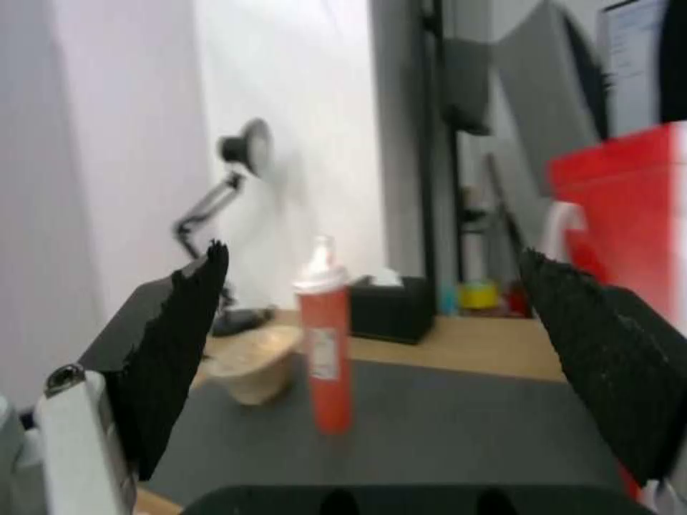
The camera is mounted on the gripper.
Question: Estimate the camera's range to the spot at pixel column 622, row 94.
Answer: 232.2 centimeters.

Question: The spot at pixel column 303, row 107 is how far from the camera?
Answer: 108.8 centimeters.

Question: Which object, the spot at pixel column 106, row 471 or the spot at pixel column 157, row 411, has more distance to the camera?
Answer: The spot at pixel column 157, row 411.

